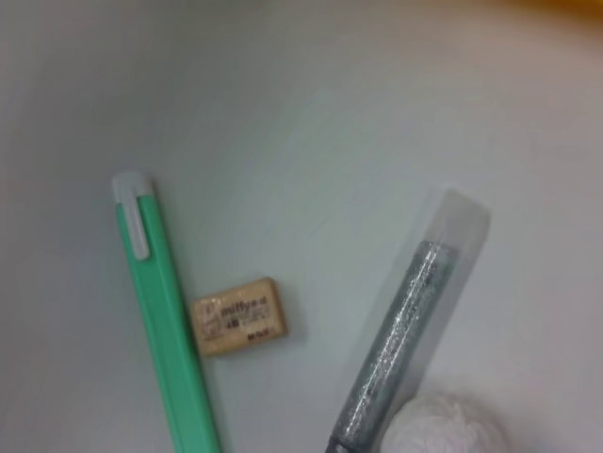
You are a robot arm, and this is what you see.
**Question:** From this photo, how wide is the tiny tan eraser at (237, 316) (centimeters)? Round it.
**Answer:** That'd be about 2 centimeters.

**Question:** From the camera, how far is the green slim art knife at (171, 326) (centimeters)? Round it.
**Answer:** It's about 21 centimeters away.

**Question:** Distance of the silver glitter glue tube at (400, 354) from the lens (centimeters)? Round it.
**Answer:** The depth is 21 centimeters.

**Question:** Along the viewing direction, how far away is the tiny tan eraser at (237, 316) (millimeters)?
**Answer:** Its depth is about 205 millimeters.

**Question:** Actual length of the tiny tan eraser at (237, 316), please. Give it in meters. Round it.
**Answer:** It's about 0.03 meters long.

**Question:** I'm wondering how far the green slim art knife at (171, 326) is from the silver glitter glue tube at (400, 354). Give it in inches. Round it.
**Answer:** Roughly 3 inches.

